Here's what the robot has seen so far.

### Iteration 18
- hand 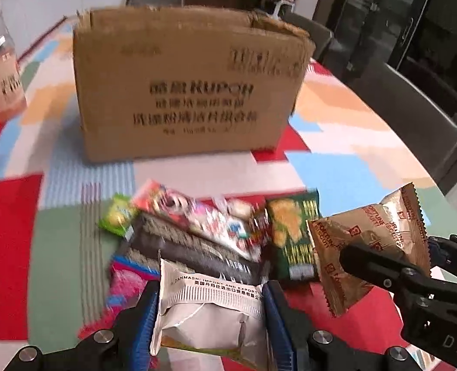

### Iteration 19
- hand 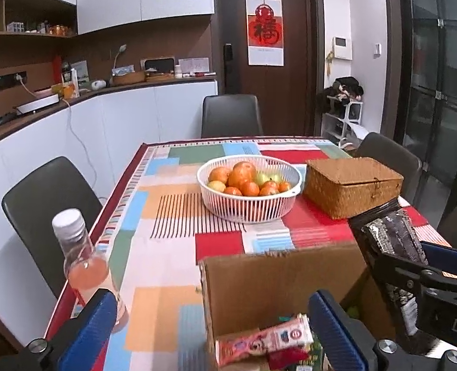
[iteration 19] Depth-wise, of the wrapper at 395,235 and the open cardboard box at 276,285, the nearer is the wrapper.
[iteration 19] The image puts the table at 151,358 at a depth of 29.5 cm.
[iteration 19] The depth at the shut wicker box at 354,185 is 57.1 cm.
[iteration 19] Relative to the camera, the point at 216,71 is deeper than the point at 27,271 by 128.4 cm.
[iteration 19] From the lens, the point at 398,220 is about 16.8 cm away.
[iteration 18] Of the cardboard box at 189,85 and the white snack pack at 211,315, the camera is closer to the white snack pack.
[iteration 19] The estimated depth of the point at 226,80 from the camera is 230.7 cm.
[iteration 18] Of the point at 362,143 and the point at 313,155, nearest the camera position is the point at 313,155.
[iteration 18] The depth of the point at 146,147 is 27.3 cm.
